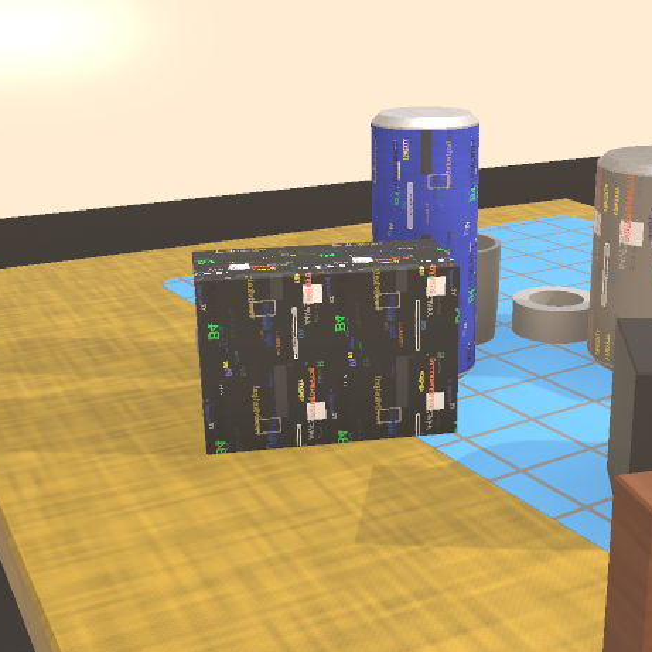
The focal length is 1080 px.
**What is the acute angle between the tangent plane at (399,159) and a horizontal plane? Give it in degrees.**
~90 degrees

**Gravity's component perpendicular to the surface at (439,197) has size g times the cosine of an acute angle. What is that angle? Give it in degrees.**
~90 degrees

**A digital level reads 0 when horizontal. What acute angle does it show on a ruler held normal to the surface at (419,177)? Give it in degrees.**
~0 degrees

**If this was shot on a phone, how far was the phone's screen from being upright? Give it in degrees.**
~18 degrees

